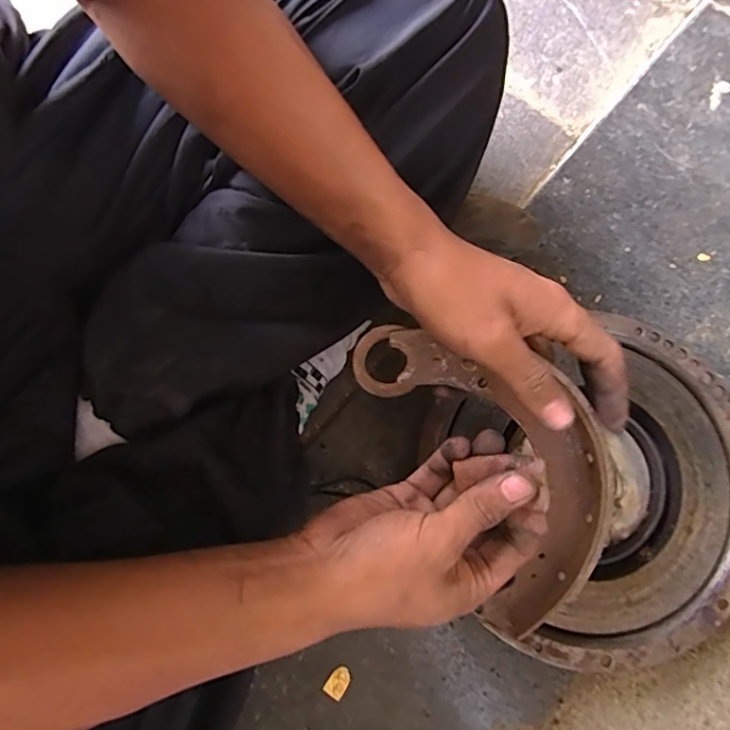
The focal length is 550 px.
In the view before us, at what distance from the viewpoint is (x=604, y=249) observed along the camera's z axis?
523mm

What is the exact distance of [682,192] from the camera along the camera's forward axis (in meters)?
0.538

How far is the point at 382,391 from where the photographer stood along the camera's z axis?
0.332 m

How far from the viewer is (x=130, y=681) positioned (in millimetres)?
248

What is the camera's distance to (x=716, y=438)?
434 mm

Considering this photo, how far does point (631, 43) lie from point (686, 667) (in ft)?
1.984

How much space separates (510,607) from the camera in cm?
38.6

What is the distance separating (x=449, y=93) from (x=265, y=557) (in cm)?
31.2

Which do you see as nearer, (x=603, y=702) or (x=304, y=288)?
(x=304, y=288)

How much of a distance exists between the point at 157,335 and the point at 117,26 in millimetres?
179

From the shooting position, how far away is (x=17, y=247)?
1.171 ft

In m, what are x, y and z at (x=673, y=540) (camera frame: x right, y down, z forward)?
(0.237, 0.135, 0.420)

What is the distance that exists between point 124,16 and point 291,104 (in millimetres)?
106

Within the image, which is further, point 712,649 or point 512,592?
point 712,649

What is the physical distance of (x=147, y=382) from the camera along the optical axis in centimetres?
35.0

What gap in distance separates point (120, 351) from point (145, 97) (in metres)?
0.166

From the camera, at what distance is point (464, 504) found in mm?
291

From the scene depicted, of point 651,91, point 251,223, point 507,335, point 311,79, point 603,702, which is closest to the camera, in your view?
point 507,335

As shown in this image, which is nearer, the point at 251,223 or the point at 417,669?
the point at 251,223

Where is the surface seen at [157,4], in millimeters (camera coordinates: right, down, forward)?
(-111, -194, 293)

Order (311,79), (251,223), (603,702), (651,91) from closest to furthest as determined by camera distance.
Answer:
(311,79)
(251,223)
(603,702)
(651,91)

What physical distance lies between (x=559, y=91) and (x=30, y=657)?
0.631 m

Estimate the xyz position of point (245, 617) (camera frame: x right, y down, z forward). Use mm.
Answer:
(-58, 121, 263)
